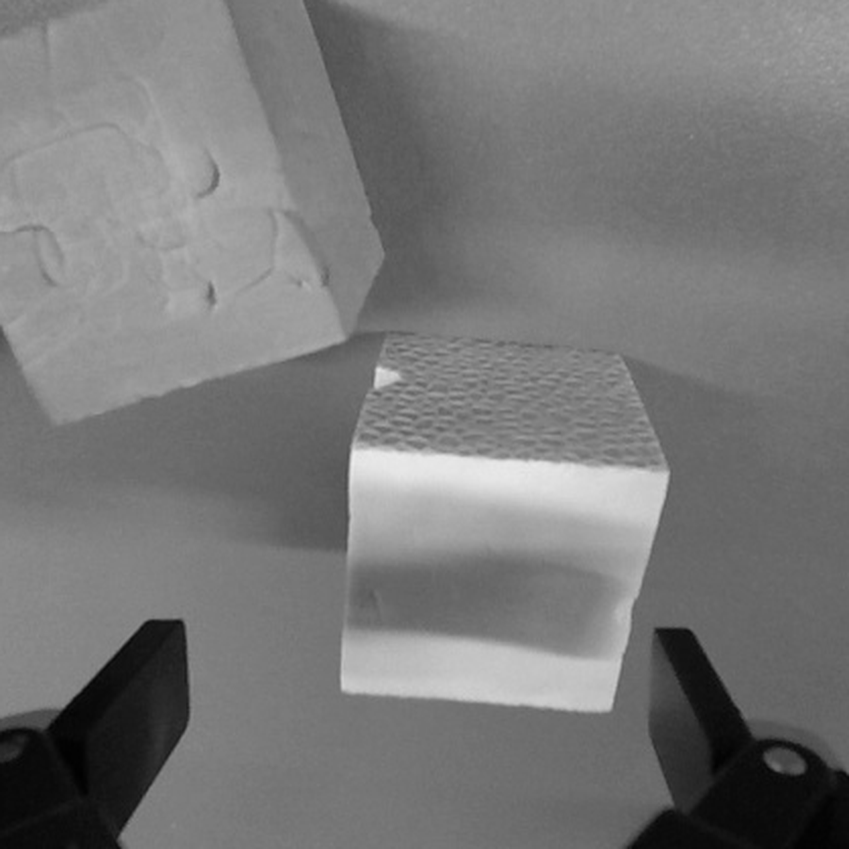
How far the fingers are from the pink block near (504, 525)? 0.039 metres
